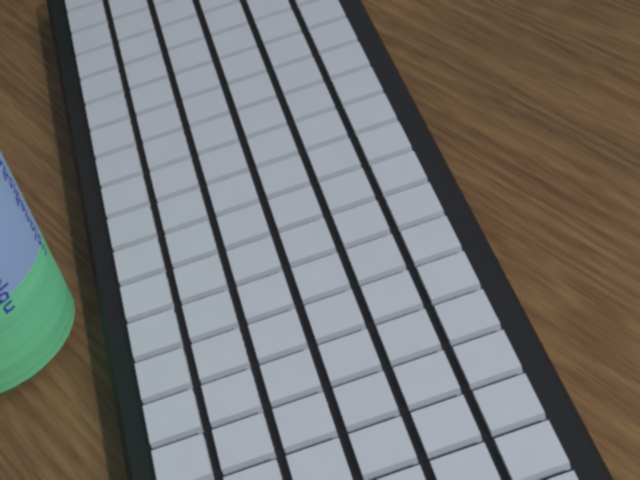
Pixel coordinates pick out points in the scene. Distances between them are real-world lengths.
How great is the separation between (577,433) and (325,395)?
0.252 ft

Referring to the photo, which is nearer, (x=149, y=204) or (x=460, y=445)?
(x=460, y=445)

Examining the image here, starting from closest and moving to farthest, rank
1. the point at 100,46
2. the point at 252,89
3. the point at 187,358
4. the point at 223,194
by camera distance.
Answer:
1. the point at 187,358
2. the point at 223,194
3. the point at 252,89
4. the point at 100,46

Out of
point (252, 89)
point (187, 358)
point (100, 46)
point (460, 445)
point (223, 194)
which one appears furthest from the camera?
point (100, 46)

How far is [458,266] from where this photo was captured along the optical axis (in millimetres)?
438

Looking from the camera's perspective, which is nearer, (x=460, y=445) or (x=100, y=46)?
(x=460, y=445)

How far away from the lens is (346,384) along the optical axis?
41.2cm

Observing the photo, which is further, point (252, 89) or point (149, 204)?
point (252, 89)

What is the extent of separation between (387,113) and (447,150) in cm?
2.6

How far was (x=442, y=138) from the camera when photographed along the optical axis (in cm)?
51.4

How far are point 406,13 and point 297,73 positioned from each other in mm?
70

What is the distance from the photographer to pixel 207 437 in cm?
41.4

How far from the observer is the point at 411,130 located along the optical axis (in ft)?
1.638

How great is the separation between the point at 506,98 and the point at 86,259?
0.553ft

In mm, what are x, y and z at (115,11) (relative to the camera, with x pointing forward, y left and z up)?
(603, 89, 100)

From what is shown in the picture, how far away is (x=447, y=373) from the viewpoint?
1.333 ft

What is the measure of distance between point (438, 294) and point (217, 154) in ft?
0.392

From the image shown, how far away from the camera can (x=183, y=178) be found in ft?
1.655

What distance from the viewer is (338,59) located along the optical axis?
0.537 m

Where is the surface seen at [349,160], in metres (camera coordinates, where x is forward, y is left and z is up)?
(0.490, -0.010, 0.028)

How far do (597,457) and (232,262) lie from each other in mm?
146

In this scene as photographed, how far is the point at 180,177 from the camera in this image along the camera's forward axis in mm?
505

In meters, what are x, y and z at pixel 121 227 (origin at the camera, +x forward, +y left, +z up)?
(0.492, 0.071, 0.004)
